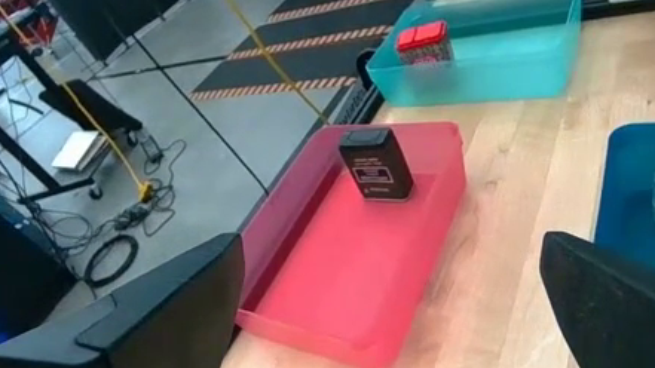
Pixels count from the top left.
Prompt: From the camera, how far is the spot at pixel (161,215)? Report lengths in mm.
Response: 2505

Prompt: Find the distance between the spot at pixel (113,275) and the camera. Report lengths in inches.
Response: 89.1

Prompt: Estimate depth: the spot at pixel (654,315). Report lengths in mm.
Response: 71

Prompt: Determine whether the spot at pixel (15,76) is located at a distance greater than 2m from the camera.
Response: yes

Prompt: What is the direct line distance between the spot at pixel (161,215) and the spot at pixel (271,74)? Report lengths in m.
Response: 1.267

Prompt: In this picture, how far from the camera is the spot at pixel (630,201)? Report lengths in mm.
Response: 410

